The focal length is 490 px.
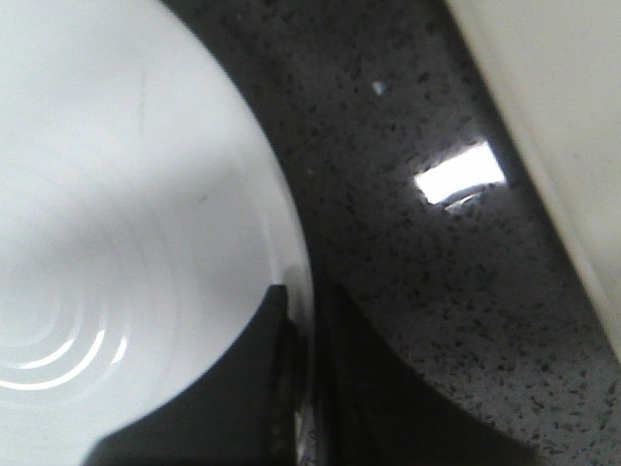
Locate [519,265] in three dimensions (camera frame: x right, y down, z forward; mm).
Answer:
(50, 8, 120)

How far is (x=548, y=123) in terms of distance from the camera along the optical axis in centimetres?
10.8

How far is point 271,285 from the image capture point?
0.422 ft

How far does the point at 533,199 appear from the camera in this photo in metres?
0.116

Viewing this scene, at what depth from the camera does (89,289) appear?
0.136 meters

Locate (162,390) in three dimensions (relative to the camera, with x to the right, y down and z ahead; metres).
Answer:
(-0.041, 0.044, 0.140)

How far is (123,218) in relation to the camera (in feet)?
0.424

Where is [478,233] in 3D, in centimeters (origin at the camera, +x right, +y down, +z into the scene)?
(4.0, 0.0, 11.9)

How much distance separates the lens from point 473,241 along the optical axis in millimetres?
120

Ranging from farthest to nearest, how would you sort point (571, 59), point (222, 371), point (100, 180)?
point (100, 180), point (571, 59), point (222, 371)

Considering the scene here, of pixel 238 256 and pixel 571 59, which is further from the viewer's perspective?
pixel 238 256

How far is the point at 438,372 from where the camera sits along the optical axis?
130 millimetres

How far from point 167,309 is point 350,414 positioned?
0.074 m

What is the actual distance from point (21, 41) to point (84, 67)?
0.055ft

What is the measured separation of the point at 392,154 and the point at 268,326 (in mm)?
50

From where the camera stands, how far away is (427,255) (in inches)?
4.81

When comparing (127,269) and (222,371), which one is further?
(127,269)

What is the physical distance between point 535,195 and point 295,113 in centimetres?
5.9

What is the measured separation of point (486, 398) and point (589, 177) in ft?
0.199

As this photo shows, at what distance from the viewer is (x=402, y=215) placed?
0.395ft

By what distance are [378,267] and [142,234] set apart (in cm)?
6.2

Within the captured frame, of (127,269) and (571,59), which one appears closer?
(571,59)

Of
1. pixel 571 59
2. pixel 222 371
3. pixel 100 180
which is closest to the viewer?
pixel 222 371
